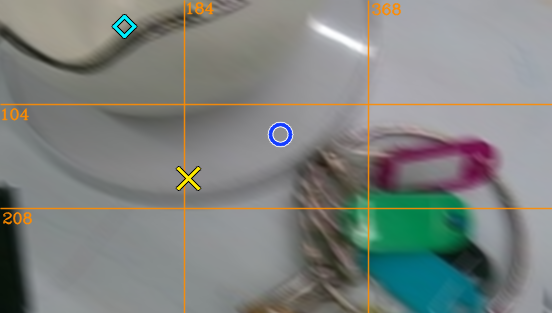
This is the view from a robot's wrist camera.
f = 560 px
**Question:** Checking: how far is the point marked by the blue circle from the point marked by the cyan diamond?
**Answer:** about 3.5 inches

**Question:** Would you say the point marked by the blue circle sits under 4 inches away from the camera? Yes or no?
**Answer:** no

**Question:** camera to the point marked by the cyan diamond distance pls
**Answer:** about 9.7 inches

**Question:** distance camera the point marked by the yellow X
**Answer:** about 8.5 inches

